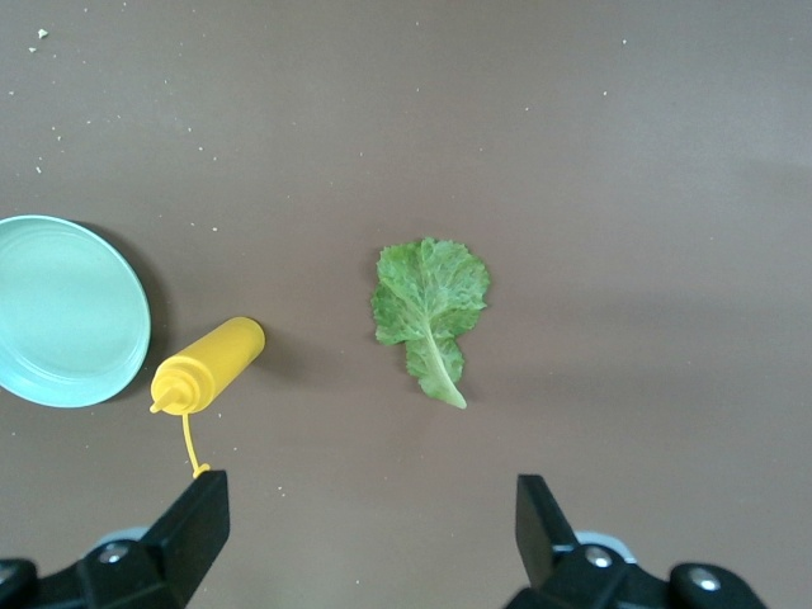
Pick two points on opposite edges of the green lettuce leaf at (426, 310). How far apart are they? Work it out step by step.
Physical size ≈ 13.7 cm
Edges: (414, 375), (439, 241)
Size in the image = √((439 - 414)² + (375 - 241)²) = 136 px
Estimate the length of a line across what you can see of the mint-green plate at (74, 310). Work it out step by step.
Physical size ≈ 19.2 cm
Edges: (74, 225), (74, 406)
Size in the image = 406 - 225 = 181 px
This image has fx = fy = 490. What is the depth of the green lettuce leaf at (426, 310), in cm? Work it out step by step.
Depth = focal length × physical size / size in the image = 490 × 13.7 / 136 = 49.4 cm
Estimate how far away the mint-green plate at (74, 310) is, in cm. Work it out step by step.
Depth = focal length × physical size / size in the image = 490 × 19.2 / 181 = 52.0 cm
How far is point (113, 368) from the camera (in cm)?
51.6
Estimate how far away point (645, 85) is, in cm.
45.0
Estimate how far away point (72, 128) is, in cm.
47.0
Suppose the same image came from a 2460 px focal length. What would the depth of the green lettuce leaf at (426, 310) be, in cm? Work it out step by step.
Depth = focal length × physical size / size in the image = 2460 × 13.7 / 136 = 247.8 cm
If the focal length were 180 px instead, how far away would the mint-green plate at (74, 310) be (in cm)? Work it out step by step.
Depth = focal length × physical size / size in the image = 180 × 19.2 / 181 = 19.1 cm
